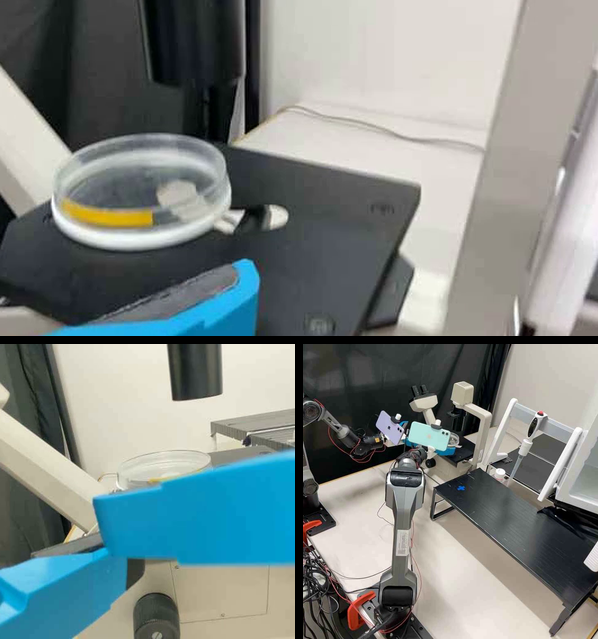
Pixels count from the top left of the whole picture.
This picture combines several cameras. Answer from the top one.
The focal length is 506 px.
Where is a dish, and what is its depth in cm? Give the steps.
Position in the image: (140, 191)
Edge pixels: (51, 203), (229, 181)
Apparent span = √((229 - 51)² + (203 - 181)²) = 179 px
Actual span ≈ 9.1 cm
Depth = focal length × actual span / apparent span = 506 × 9.1 / 179 = 25.7 cm
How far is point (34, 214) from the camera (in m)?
0.27
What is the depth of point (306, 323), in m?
0.20
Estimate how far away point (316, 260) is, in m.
0.24
